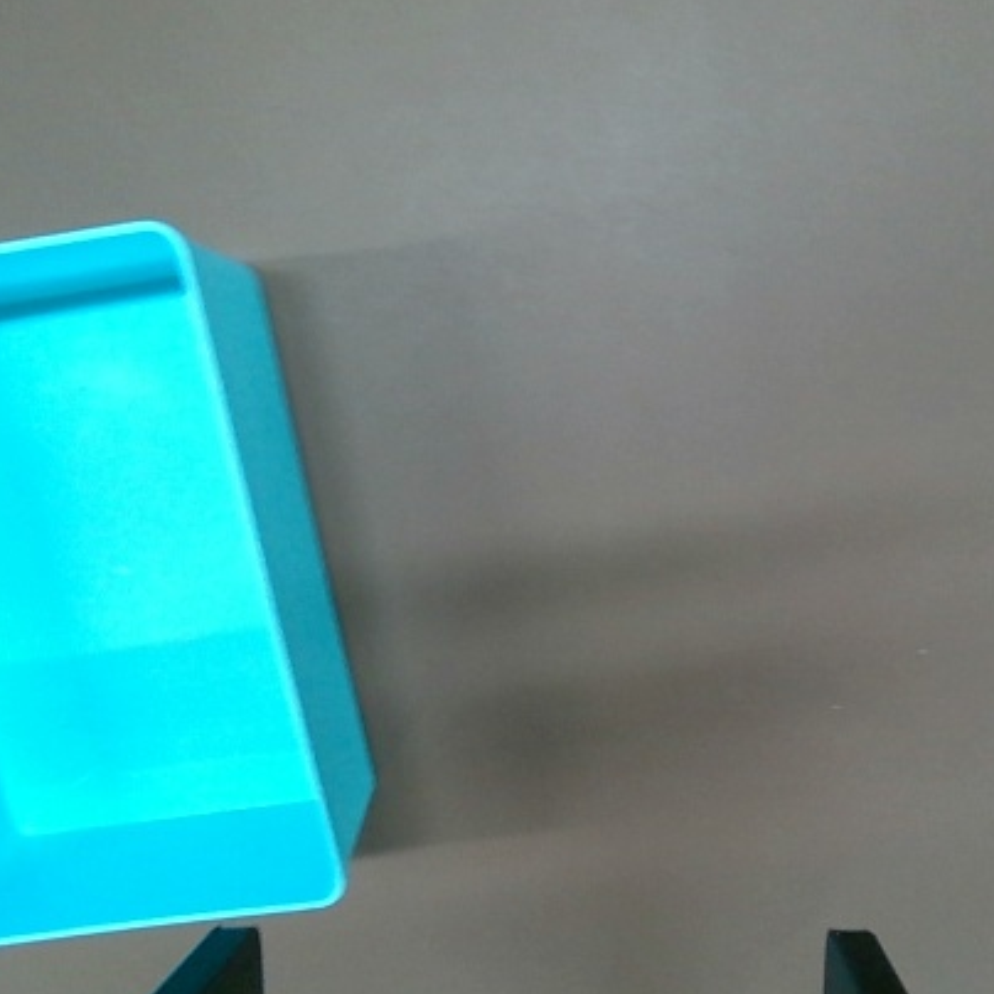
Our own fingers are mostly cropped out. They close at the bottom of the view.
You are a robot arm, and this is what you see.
How much should the claw move across and up or down to aim at the bin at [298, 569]?
Left by 14.3cm; up by 4.6cm
From the fingertips, how far forward (along the gripper axis) is the bin?
31.1cm
